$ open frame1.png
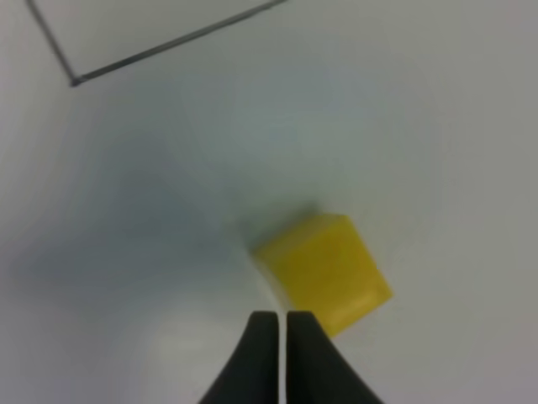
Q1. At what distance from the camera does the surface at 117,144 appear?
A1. 234 mm

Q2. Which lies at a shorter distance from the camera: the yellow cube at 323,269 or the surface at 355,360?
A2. the yellow cube at 323,269

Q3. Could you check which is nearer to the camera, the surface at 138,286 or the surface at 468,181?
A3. the surface at 138,286

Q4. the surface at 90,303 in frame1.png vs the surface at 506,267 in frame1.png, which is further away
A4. the surface at 506,267 in frame1.png

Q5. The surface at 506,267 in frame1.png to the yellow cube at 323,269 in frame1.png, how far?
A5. 133 mm

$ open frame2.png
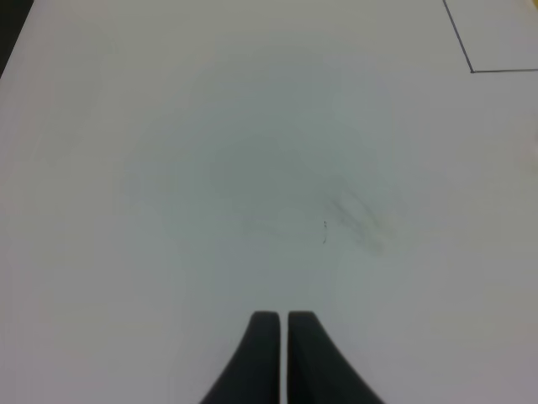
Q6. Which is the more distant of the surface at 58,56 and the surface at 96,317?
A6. the surface at 58,56

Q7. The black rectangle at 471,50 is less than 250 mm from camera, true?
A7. no

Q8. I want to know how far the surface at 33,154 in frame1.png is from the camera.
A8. 225 mm

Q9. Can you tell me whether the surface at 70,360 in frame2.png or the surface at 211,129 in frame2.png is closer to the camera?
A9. the surface at 70,360 in frame2.png

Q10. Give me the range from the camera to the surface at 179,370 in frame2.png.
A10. 345 mm

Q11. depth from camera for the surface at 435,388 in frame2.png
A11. 343 mm

